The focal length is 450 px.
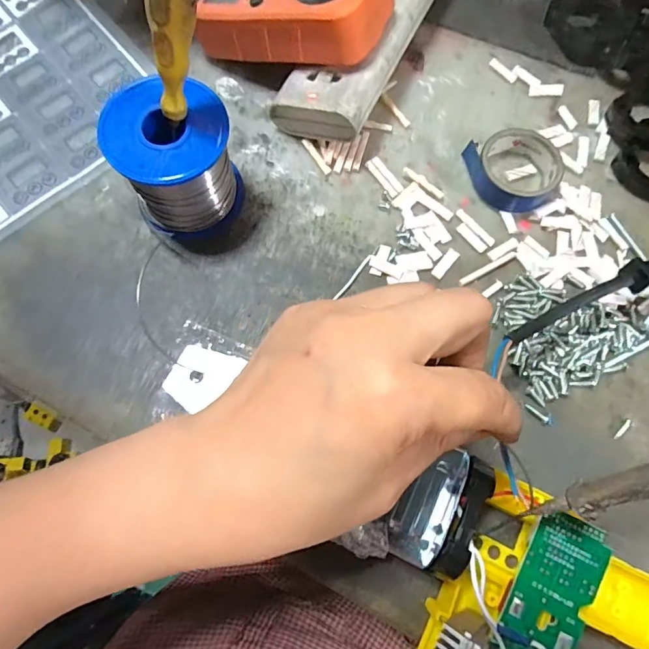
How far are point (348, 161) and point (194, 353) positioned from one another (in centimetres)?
16.1

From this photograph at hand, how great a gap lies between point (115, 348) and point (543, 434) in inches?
10.04

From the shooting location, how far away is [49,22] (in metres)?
0.322

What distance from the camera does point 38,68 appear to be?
31.2cm

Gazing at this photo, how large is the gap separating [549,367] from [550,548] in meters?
0.100

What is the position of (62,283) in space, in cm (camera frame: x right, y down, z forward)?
(-16.1, -2.5, 27.6)

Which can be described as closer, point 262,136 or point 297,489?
point 297,489

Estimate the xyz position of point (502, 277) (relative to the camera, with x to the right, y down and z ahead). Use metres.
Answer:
(0.112, -0.029, 0.283)

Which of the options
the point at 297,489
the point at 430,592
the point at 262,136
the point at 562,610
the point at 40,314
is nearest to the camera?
the point at 297,489

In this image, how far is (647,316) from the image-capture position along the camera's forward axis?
0.909ft

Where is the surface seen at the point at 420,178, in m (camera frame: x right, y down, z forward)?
(0.064, -0.097, 0.298)

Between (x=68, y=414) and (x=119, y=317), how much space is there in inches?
2.44

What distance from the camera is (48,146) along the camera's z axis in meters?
0.298

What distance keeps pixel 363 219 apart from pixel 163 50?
0.146 m

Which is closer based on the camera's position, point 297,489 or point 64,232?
point 297,489

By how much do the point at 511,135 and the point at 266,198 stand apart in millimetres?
167

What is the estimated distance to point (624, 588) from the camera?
0.219m

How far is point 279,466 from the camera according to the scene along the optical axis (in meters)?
0.133

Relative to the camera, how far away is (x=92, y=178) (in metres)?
0.294

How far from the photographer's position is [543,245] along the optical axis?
11.37 inches

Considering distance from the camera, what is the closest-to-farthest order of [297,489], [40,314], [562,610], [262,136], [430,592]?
1. [297,489]
2. [562,610]
3. [430,592]
4. [40,314]
5. [262,136]

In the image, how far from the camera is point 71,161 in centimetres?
29.8

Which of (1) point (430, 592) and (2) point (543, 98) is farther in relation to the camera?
(2) point (543, 98)
